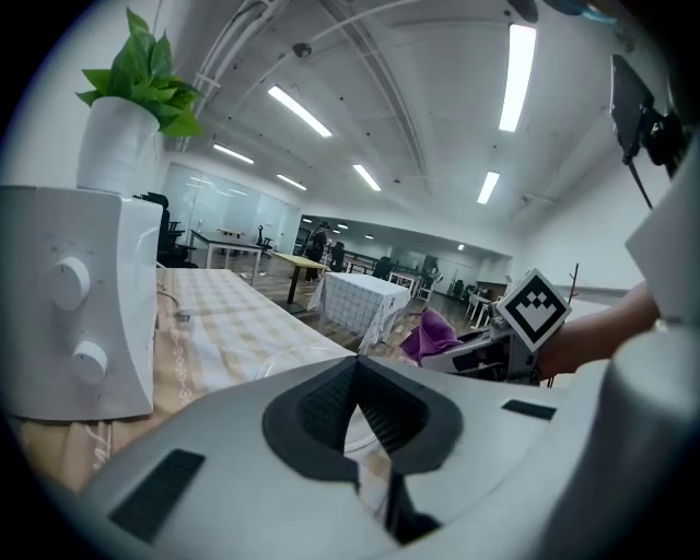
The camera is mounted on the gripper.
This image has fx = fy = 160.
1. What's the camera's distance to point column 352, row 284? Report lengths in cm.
136.1 centimetres.
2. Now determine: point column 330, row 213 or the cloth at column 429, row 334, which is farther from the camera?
Point column 330, row 213.
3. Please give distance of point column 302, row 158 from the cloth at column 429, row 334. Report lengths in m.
6.143 metres.
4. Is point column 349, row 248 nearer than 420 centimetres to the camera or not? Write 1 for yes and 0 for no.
0
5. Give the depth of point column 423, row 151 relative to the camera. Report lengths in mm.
2788 millimetres.
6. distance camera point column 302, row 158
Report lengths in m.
4.586 metres.
